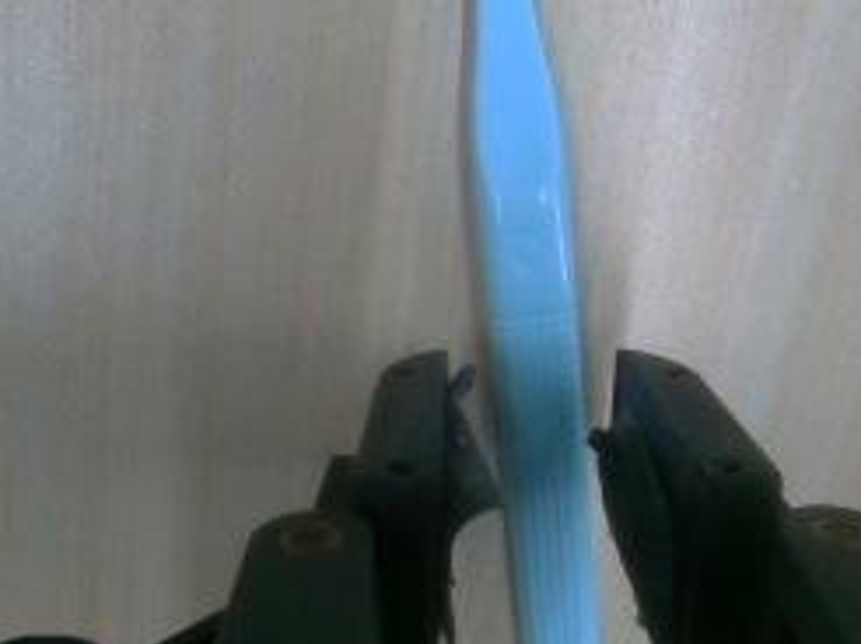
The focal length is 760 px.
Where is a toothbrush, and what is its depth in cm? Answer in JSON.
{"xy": [516, 113], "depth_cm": 10.6}
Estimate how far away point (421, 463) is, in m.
0.073
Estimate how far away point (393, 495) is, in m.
0.071
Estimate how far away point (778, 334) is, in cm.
12.5
